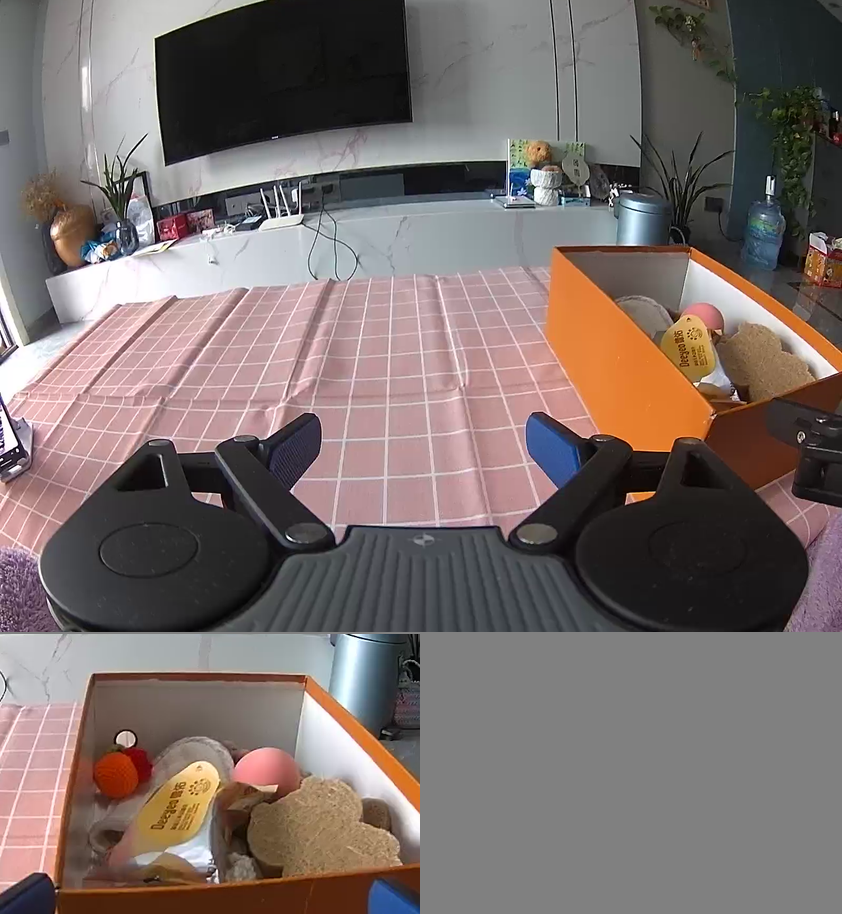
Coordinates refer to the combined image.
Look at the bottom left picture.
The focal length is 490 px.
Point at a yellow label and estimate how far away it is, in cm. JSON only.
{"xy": [179, 813], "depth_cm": 29.3}
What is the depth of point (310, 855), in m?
0.285
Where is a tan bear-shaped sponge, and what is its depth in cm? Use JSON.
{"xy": [320, 829], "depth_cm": 29.4}
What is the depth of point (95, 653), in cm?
158.4
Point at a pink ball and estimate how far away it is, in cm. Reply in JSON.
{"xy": [263, 768], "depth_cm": 35.4}
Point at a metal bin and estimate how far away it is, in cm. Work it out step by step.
Pixel: (368, 668)
Edges: (332, 665), (397, 681)
Size in the image = sqrt((397 - 332)^2 + (681 - 665)^2) = 67 px
Real size: about 23.0 cm
Depth = focal length * real size / size in the image = 490 * 23.0 / 67 = 168.2 cm
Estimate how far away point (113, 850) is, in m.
0.288
